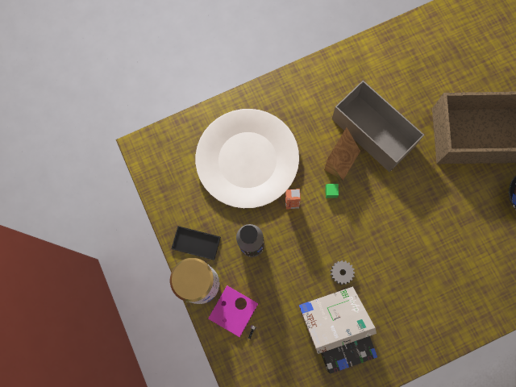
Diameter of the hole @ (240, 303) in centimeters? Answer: 2.2 centimetres
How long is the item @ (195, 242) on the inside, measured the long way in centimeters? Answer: 8.0 centimetres
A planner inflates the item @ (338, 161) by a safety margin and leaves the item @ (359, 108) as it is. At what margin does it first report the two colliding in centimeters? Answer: 0.8 centimetres
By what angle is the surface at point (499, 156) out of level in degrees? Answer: 90 degrees
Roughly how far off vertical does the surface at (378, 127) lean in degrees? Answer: 90 degrees
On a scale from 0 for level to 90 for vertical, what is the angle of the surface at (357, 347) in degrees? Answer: 0 degrees
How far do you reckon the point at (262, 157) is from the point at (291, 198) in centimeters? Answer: 13.6 centimetres
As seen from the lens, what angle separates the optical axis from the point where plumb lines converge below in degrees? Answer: 13 degrees
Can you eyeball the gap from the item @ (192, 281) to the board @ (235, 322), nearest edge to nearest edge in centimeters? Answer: 1.0 centimetres
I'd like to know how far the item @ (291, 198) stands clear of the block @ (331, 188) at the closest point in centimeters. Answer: 5.3 centimetres
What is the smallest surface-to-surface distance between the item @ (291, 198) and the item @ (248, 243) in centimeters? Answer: 7.1 centimetres
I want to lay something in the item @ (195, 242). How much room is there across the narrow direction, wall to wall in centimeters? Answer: 4.2 centimetres
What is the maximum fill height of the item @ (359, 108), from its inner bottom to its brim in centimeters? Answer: 6.3 centimetres
